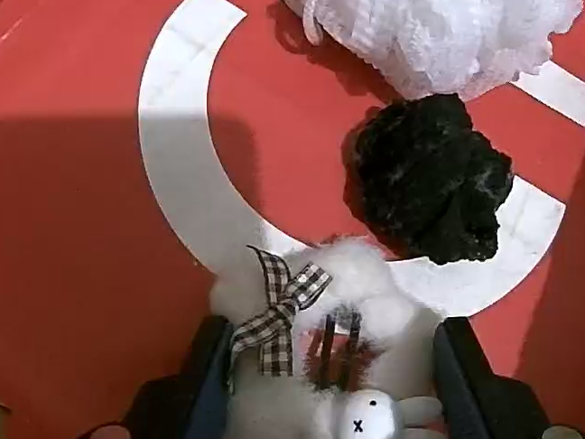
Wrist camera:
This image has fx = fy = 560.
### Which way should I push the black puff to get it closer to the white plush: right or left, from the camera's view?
left

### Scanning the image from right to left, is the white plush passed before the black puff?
no

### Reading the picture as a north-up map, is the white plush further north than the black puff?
no

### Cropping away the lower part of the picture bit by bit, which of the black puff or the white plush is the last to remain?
the black puff

